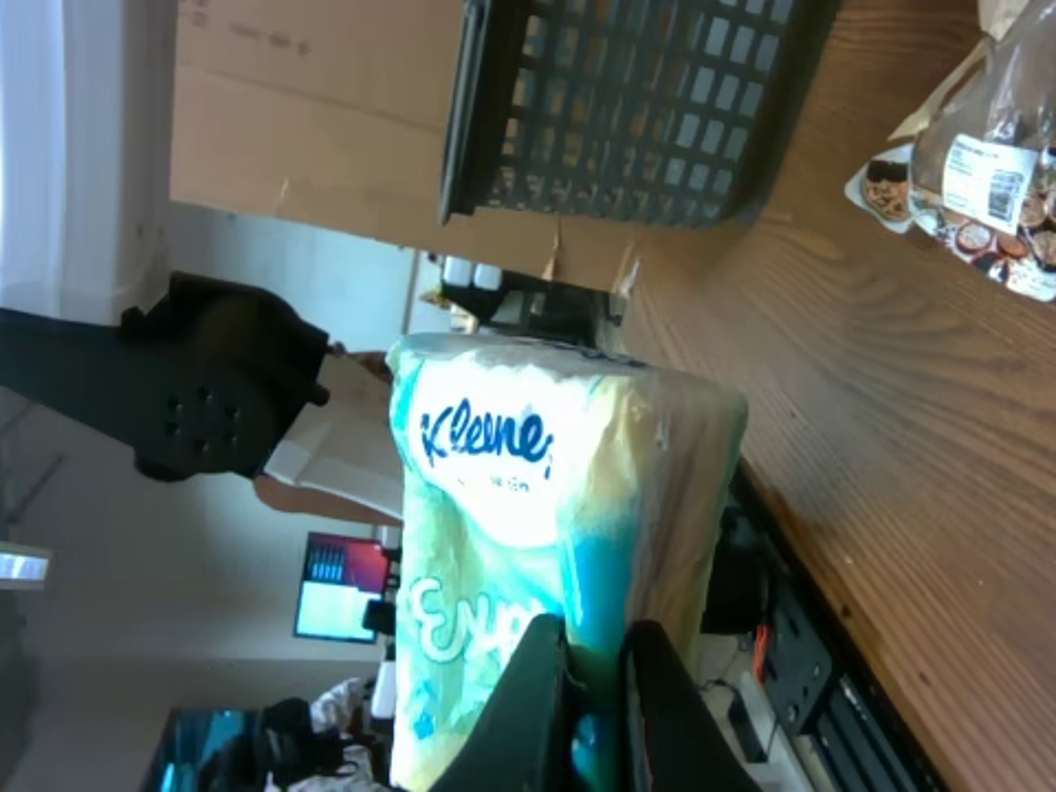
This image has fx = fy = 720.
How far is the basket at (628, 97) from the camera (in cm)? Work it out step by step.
Physical size ≈ 28.8 cm
Edge pixels: (452, 113), (797, 113)
Size in pixels = 797 - 452 = 345 px
Depth = focal length × physical size / size in pixels = 720 × 28.8 / 345 = 60.1 cm
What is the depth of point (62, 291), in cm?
30.3
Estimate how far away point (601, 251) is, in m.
0.984
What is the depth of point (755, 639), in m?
0.501
